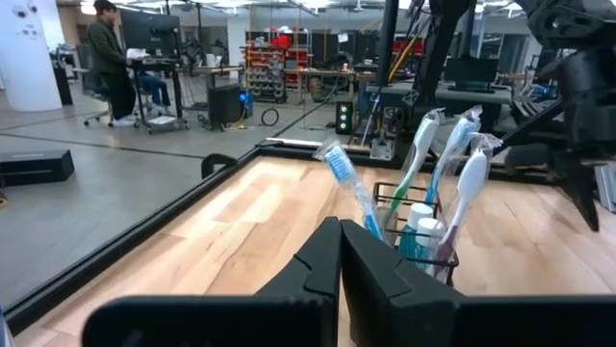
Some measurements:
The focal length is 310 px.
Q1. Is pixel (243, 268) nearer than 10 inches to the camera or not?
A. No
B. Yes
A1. A

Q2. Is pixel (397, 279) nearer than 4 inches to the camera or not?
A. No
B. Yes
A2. B

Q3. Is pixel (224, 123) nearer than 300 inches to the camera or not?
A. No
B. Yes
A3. B

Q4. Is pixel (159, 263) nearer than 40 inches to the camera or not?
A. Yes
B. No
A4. A

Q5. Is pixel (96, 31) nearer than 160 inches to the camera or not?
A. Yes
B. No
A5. A

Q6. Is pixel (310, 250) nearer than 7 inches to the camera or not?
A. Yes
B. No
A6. A

